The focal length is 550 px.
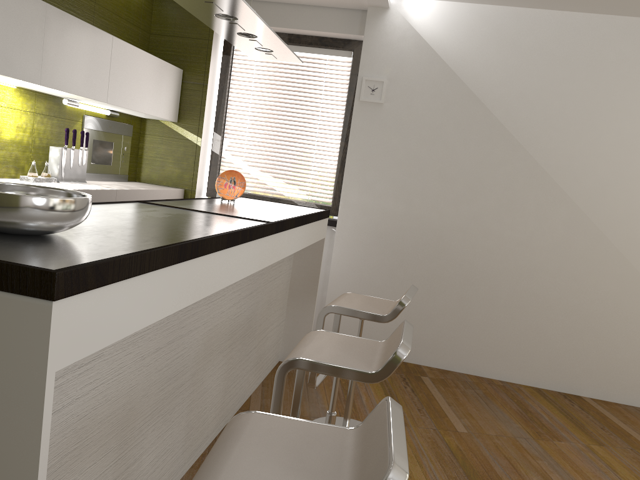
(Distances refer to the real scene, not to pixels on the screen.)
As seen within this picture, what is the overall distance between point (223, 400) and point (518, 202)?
2.60m

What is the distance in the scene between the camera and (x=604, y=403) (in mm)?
4075

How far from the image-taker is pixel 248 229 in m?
2.06

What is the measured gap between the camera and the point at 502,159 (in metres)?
4.11

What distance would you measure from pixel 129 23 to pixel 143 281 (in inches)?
144

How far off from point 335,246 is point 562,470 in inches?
86.7

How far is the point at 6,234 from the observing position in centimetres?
129

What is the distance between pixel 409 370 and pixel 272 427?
2984 millimetres

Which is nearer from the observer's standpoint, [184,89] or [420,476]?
[420,476]

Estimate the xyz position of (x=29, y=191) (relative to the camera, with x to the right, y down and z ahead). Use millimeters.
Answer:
(-778, -130, 1482)

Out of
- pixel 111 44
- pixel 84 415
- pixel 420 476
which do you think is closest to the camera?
pixel 84 415

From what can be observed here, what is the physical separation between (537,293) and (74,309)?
375 centimetres

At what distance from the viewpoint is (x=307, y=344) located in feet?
6.80

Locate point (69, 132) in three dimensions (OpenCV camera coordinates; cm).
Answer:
(-172, -74, 381)

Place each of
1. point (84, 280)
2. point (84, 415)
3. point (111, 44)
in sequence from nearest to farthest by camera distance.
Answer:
point (84, 280) < point (84, 415) < point (111, 44)

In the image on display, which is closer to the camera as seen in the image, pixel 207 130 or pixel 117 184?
pixel 117 184

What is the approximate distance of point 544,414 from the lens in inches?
145

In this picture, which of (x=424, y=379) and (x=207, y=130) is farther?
(x=207, y=130)

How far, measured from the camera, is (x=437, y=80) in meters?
4.15

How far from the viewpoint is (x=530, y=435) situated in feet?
10.9

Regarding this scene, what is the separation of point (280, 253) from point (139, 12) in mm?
2876

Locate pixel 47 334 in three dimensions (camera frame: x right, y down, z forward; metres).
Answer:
(-0.49, 0.17, 1.00)

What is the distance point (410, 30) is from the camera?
4.15m
